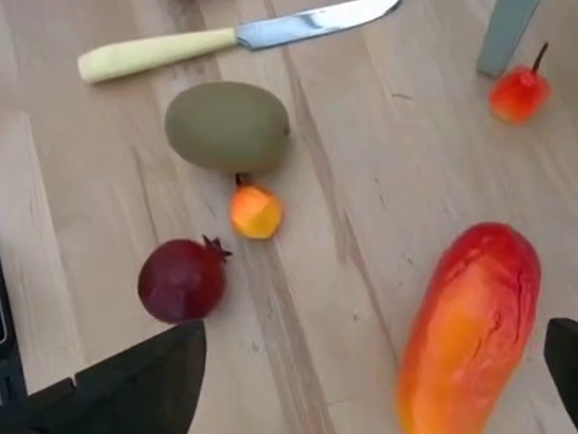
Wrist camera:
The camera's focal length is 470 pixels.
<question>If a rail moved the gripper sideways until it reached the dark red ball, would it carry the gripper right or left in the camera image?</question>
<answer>left</answer>
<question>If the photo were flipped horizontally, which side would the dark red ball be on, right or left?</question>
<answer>right</answer>
